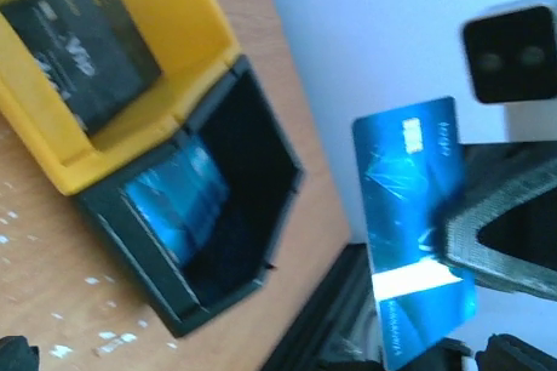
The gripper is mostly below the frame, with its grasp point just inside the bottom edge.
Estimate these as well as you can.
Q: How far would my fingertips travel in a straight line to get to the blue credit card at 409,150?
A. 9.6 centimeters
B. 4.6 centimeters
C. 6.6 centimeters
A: A
